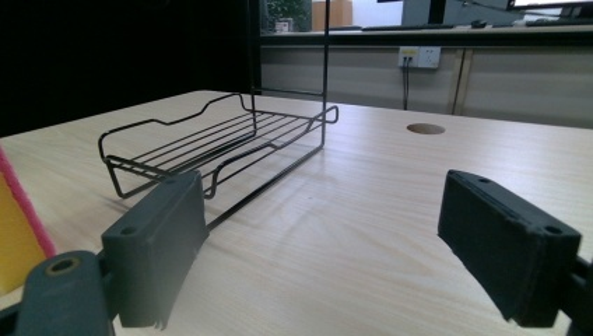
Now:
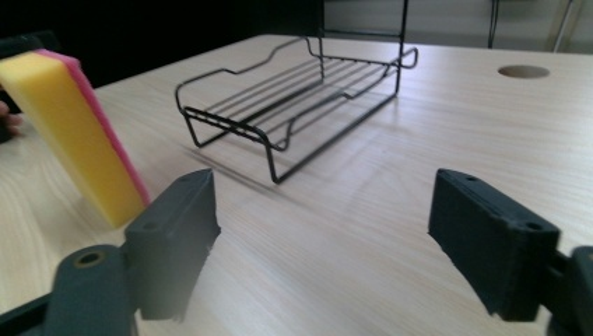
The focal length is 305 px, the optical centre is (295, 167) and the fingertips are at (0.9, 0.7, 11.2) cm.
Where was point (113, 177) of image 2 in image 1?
[9, 231]
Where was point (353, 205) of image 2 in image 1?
[279, 249]
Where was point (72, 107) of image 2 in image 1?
out of view
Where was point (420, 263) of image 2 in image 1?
[342, 302]
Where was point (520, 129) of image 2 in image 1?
[427, 176]
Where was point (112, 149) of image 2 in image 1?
[14, 199]
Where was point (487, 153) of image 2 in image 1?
[399, 197]
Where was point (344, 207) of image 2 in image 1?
[271, 253]
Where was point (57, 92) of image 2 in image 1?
out of view
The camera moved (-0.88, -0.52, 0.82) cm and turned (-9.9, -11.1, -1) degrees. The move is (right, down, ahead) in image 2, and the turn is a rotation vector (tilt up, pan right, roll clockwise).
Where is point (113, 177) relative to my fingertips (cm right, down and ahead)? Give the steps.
Match in image 1: (9, 231)
Lens distortion: small
Without the rotation = (9, 231) rotated by (9.9, 11.1, 1) degrees = (107, 168)
Shift in y = 168 − 177 = -9 px, too small to triangulate
Estimated depth ≈ 19.4 cm
Right of the camera = (x − centre x) × depth / focal length = (113 − 295) × 19.4 / 305 = -11.6 cm
Down from the camera = (y − centre y) × depth / focal length = (177 − 167) × 19.4 / 305 = 0.6 cm
Offset = (right, down, depth) − fingertips = (-11.6, 0.6, 19.4) − (0.9, 0.7, 11.2) = (-12.5, -0.1, 8.2) cm
Would closing now pinch that exact spot? no
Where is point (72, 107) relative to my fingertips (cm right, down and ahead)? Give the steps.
Match in image 1: out of view, so can't triangulate
Estimated depth ≈ 16.6 cm
Right of the camera ≈ -12.3 cm
Down from the camera ≈ -3.3 cm
Offset = (right, down, depth) − fingertips = (-12.3, -3.3, 16.6) − (0.9, 0.7, 11.2) = (-13.2, -4.0, 5.4) cm
Would closing now pinch that exact spot? no
